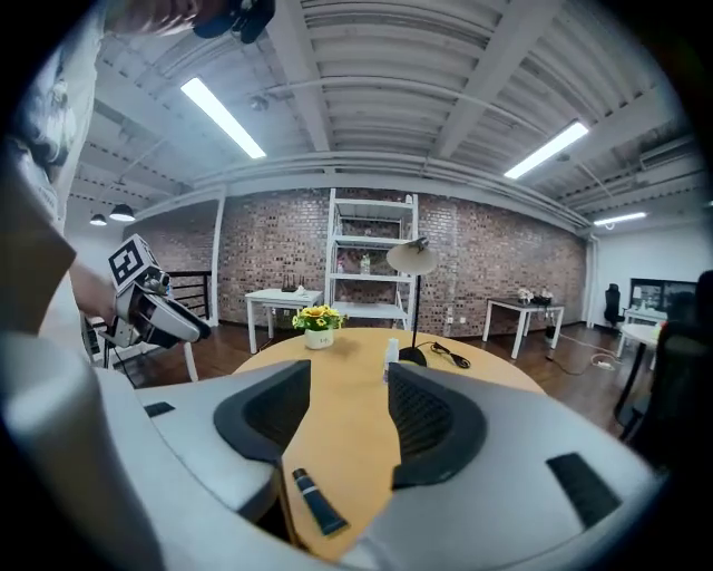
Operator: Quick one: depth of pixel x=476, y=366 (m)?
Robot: I'd estimate 0.513 m.
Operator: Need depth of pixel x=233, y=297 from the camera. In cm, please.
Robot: 263.5 cm, roughly.
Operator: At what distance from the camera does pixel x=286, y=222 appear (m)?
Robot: Roughly 2.540 m.
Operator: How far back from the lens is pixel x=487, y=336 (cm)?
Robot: I'd say 239.6 cm.
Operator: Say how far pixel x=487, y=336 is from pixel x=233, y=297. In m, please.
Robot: That's roughly 4.558 m.
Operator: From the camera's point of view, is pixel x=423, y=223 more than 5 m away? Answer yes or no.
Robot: No
